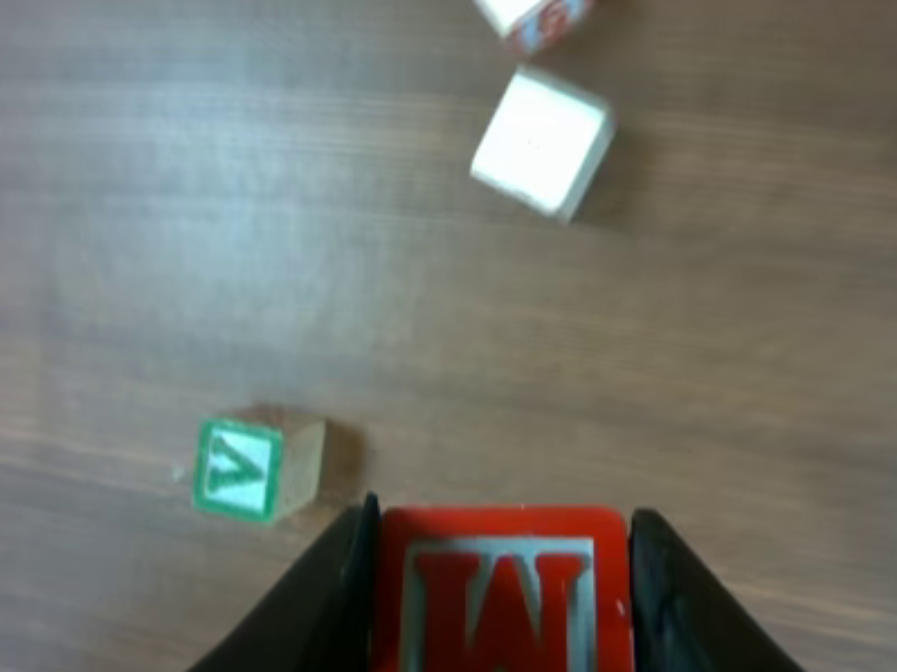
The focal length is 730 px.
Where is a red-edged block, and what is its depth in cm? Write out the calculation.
Location: (504, 596)
Opposite edges: (376, 595), (628, 595)
Apparent size = 628 - 376 = 252 px
Actual size: about 2.9 cm
Distance = focal length * actual size / apparent size = 730 * 2.9 / 252 = 8.4 cm
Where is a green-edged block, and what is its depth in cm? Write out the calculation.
Location: (239, 448)
Opposite edges: (230, 515), (244, 426)
Apparent size = sqrt((244 - 230)^2 + (515 - 426)^2) = 90 px
Actual size: about 2.8 cm
Distance = focal length * actual size / apparent size = 730 * 2.8 / 90 = 22.7 cm
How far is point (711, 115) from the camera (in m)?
0.228
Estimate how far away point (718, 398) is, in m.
0.226
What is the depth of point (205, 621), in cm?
26.2
